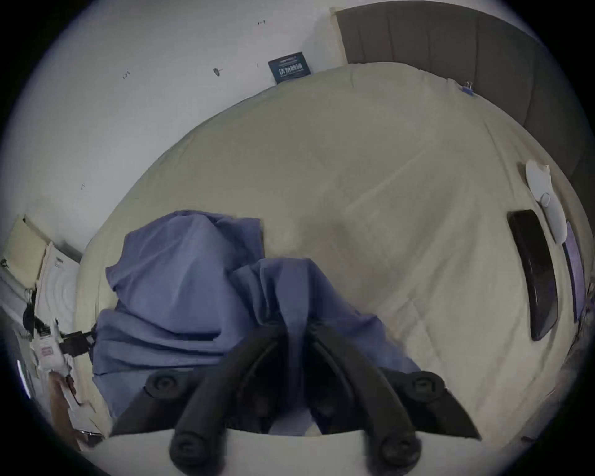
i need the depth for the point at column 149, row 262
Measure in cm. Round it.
20 cm
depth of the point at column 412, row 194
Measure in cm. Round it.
15 cm
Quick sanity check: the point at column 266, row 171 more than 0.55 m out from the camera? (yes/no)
No
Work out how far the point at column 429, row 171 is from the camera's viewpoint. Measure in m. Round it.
0.15 m
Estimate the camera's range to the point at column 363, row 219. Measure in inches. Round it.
6 in
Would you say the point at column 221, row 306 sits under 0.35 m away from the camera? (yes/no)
Yes
